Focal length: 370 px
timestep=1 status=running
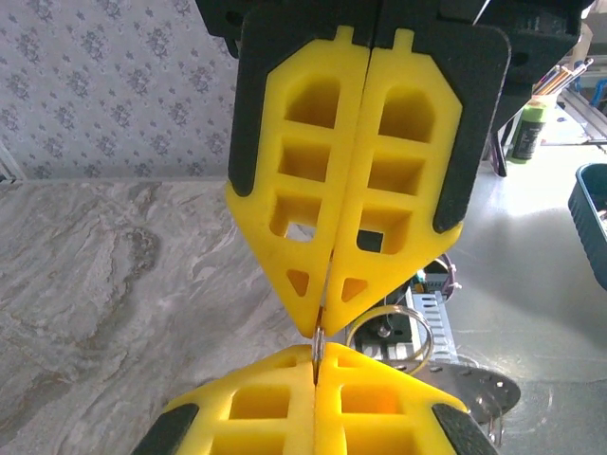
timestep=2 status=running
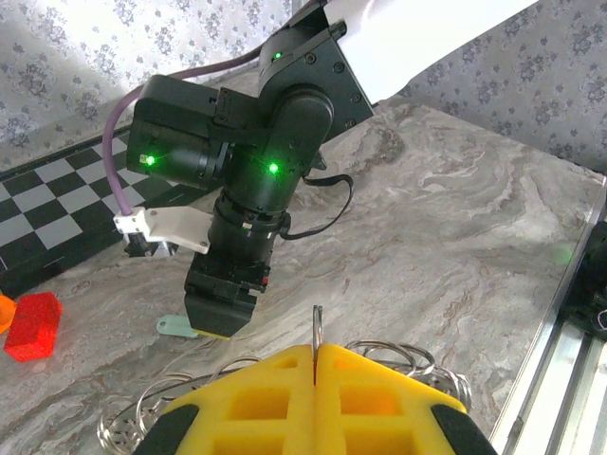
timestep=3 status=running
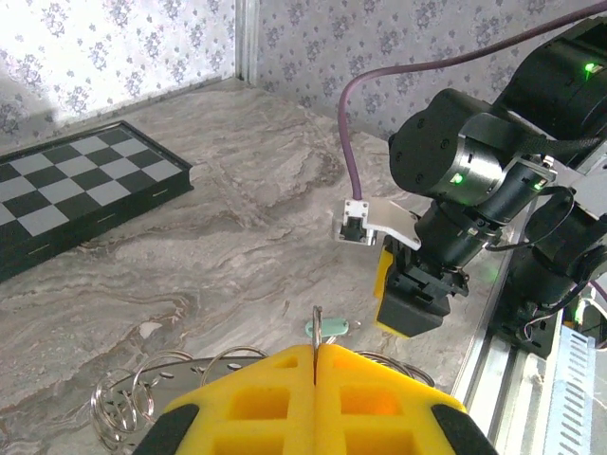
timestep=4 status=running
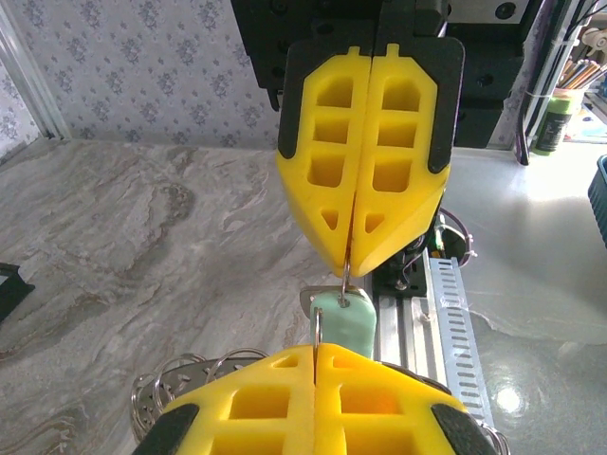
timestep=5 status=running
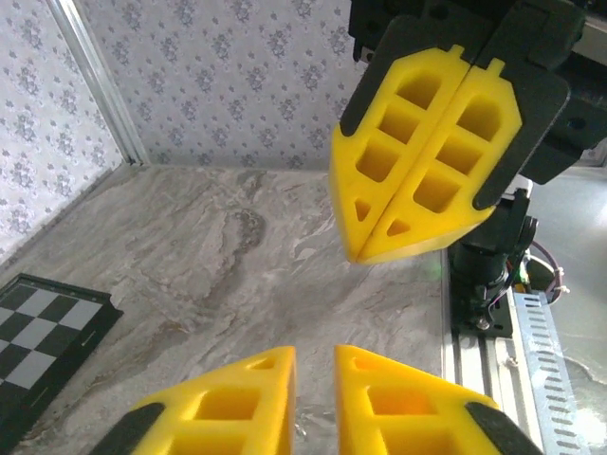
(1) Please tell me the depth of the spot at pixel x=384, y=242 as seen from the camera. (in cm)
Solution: 10.8
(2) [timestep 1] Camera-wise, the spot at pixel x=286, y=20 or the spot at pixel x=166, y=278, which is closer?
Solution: spot at pixel x=286, y=20
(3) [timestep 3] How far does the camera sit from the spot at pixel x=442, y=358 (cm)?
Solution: 40.8
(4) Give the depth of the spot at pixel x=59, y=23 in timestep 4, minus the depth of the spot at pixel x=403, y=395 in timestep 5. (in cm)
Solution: 64.5
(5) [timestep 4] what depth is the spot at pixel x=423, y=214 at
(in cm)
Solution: 11.1
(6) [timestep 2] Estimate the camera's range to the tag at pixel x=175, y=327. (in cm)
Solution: 38.9
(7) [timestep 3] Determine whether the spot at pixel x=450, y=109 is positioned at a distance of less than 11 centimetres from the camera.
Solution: no
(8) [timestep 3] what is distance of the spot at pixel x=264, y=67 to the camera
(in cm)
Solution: 95.3
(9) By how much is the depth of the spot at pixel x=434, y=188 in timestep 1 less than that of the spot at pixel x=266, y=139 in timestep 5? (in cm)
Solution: 75.6
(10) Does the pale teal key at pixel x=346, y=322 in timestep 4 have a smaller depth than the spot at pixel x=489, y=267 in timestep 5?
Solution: yes
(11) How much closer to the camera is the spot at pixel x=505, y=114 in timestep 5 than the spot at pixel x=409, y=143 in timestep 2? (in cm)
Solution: 55.3
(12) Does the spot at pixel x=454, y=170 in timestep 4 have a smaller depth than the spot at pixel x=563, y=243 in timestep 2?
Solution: no
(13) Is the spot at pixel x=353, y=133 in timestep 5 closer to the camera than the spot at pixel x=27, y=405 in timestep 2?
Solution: yes
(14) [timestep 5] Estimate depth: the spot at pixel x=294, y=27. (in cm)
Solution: 66.3
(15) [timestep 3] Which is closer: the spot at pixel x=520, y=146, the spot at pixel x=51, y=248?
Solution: spot at pixel x=520, y=146
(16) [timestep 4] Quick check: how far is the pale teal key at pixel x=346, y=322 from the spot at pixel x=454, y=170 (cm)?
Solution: 64.4
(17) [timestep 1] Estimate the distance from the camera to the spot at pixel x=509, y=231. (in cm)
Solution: 57.3
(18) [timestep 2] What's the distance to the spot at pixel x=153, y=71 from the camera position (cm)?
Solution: 70.0
